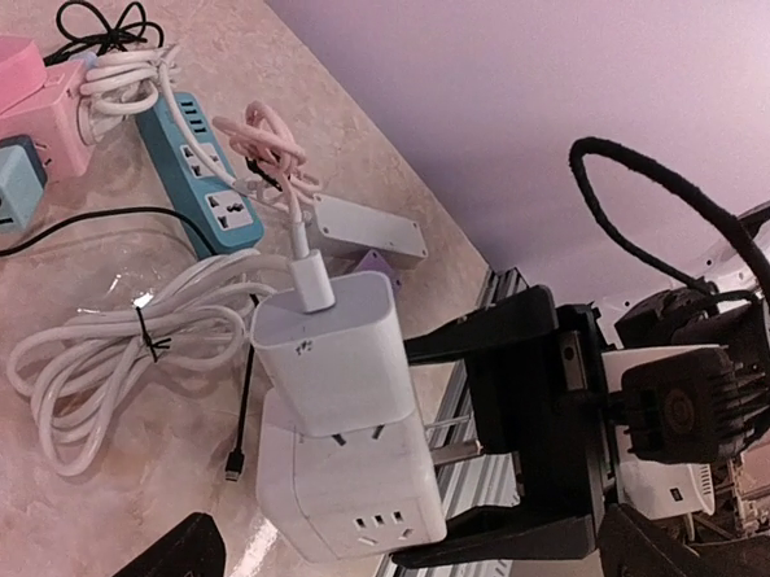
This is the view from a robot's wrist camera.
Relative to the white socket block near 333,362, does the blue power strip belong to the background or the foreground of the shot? The background
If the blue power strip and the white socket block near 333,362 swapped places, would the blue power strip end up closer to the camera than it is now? Yes
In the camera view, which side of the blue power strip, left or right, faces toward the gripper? Right
